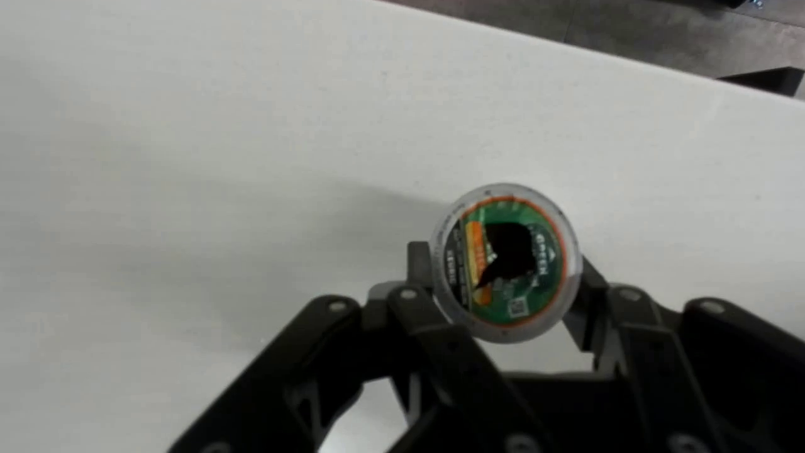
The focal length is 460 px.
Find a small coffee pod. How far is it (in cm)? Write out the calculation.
Pixel: (521, 296)
Edges: (444, 219), (568, 308)
Apparent size = √((568 - 444)² + (308 - 219)²) = 153 px
Actual size ≈ 4.8 cm
Depth = focal length · actual size / apparent size = 460 · 4.8 / 153 = 14.4 cm
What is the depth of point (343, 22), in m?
0.193
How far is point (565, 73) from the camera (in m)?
0.179
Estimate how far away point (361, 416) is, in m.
0.236
